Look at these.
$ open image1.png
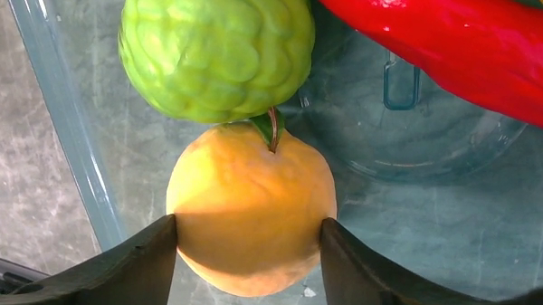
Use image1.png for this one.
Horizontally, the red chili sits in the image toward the right.
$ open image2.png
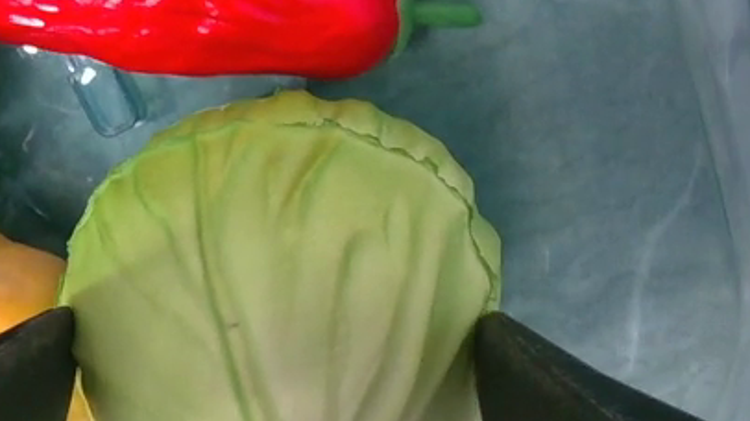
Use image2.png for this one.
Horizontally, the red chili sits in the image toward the left.
